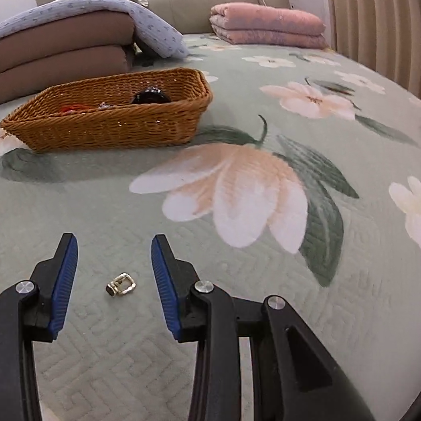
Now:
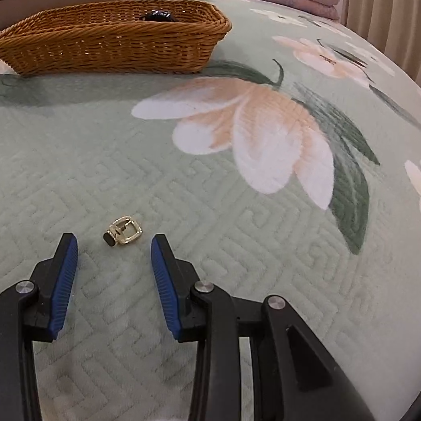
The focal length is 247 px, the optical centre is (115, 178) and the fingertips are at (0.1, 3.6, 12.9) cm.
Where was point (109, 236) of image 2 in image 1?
[109, 288]
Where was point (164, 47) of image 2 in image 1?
[155, 125]
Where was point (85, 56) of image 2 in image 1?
[89, 135]
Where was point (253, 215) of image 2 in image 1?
[228, 267]
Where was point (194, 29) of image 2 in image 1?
[178, 108]
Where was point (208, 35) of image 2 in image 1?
[191, 111]
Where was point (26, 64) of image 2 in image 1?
[39, 142]
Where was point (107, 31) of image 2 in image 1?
[106, 116]
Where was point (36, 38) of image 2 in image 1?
[46, 122]
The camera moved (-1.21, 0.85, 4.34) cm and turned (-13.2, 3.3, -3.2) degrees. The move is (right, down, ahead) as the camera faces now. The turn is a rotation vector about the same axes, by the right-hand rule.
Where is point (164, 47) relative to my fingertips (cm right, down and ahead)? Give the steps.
In image 1: (155, 125)
Lens distortion: too large to triangulate
Depth ~ 21.4 cm
Right of the camera ~ 4.9 cm
Down from the camera ~ -12.8 cm
Offset = (right, down, depth) - fingertips = (4.9, -12.8, 21.4) - (0.1, 3.6, 12.9) = (4.8, -16.4, 8.5) cm
Between the fingers? no
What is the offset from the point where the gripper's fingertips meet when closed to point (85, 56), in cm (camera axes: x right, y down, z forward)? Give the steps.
In image 1: (89, 135)
Lens distortion: too large to triangulate
Depth ~ 24.6 cm
Right of the camera ~ -3.3 cm
Down from the camera ~ -13.4 cm
Offset = (right, down, depth) - fingertips = (-3.3, -13.4, 24.6) - (0.1, 3.6, 12.9) = (-3.4, -17.0, 11.7) cm
Between the fingers? no
